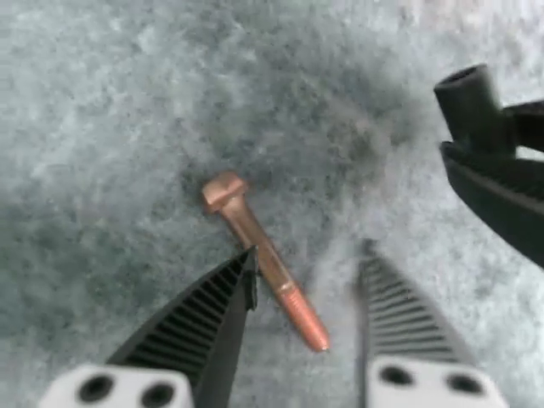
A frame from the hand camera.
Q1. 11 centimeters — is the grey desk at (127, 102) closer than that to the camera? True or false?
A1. false

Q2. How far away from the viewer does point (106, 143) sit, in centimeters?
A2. 13.3 centimeters

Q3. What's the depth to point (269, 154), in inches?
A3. 5.8 inches

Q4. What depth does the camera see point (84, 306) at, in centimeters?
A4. 12.5 centimeters

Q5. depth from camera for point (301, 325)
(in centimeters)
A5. 13.8 centimeters

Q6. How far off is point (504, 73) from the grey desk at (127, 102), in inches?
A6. 6.8 inches

